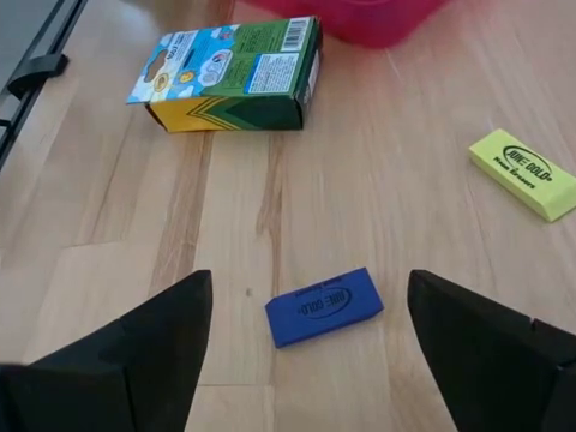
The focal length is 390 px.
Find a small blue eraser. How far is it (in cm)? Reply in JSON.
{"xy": [337, 301], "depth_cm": 16.7}
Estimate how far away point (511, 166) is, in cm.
17.7
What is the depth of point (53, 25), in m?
0.415
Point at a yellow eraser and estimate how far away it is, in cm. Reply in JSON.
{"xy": [551, 191], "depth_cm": 16.5}
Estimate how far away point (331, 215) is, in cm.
19.8
